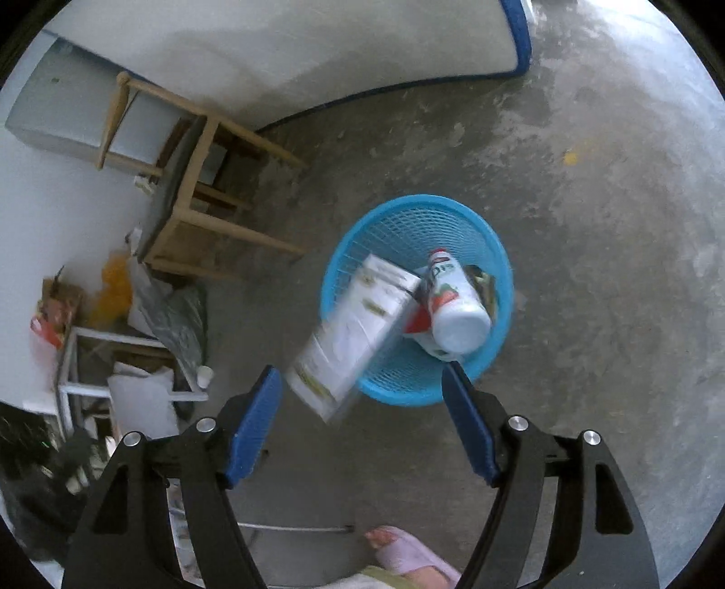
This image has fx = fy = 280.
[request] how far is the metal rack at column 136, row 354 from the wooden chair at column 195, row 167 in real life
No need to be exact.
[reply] 140 cm
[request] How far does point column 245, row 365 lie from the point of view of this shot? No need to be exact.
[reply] 87 cm
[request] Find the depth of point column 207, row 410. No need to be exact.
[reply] 104 cm
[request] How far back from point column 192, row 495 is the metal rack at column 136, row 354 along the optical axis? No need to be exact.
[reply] 123 cm
